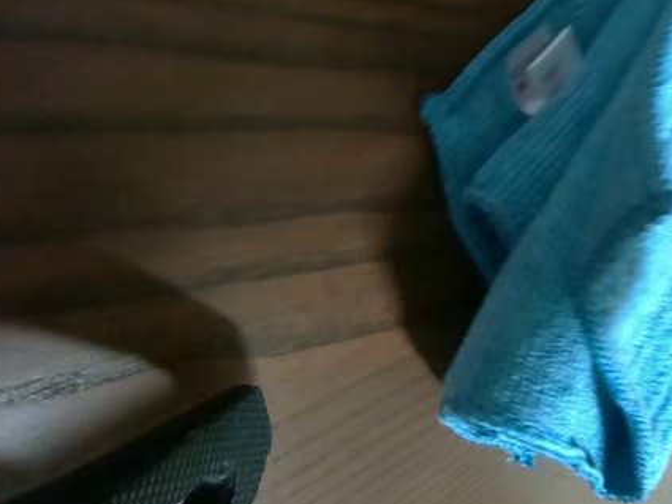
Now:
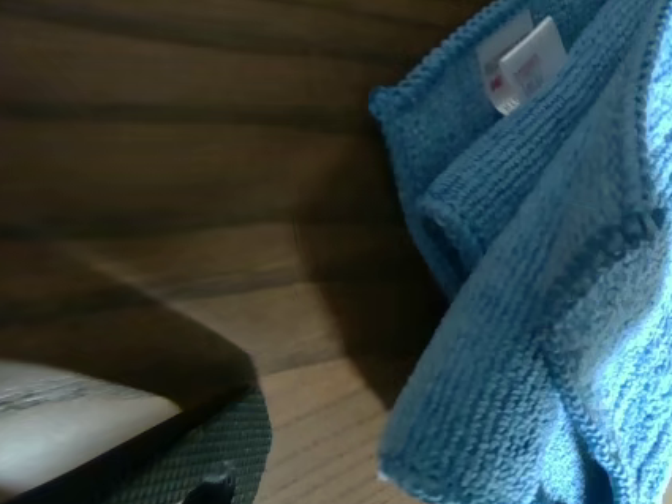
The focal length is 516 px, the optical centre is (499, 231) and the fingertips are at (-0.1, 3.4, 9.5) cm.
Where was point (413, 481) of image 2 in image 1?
[479, 416]
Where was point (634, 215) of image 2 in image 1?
[655, 196]
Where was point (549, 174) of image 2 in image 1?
[575, 165]
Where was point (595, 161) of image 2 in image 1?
[616, 152]
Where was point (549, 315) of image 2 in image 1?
[586, 278]
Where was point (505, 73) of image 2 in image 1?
[532, 78]
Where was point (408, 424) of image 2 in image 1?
[472, 372]
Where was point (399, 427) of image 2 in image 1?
[463, 375]
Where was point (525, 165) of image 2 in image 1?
[553, 158]
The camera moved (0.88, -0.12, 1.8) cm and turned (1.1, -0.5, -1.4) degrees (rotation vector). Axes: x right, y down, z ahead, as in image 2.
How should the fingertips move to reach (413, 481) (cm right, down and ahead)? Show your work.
In image 1: (479, 416)
Lens distortion: small
Corrected for the turn = (479, 416) rotated by (-1.1, 0.5, 1.4) degrees = (479, 427)
Parallax in x = 479 - 413 = 66 px
Pixels from centre = 479 - 499 = -20 px
Depth = (focal length * move right - pixels from centre * move ahead) / parallax = (516 * 0.88 - (-20) * 1.8) / 66 = (454.08 - (-36)) / 66 = 490.08 / 66 = 7.4 cm
Right of the camera = (x - centre x) * depth / focal length = (413 - 499) * 7.4 / 516 = -1.2 cm
Down from the camera = (y - centre y) * depth / focal length = (481 - 231) * 7.4 / 516 = 3.6 cm
Offset = (right, down, depth) - fingertips = (-1.2, 3.6, 7.4) - (-0.1, 3.4, 9.5) = (-1.1, 0.2, -2.1) cm
Between the fingers? yes
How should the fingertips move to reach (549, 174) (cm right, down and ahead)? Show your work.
In image 1: (575, 165)
Lens distortion: small
Corrected for the turn = (575, 165) rotated by (-1.1, 0.5, 1.4) degrees = (581, 177)
Parallax in x = 581 - 549 = 32 px
Pixels from centre = 581 - 499 = 82 px
Depth = (focal length * move right - pixels from centre * move ahead) / parallax = (516 * 0.88 - 82 * 1.8) / 32 = (454.08 - 147.6) / 32 = 306.48 / 32 = 9.6 cm
Right of the camera = (x - centre x) * depth / focal length = (549 - 499) * 9.6 / 516 = 0.9 cm
Down from the camera = (y - centre y) * depth / focal length = (174 - 231) * 9.6 / 516 = -1.1 cm
Offset = (right, down, depth) - fingertips = (0.9, -1.1, 9.6) - (-0.1, 3.4, 9.5) = (1.0, -4.5, 0.1) cm
Between the fingers? no
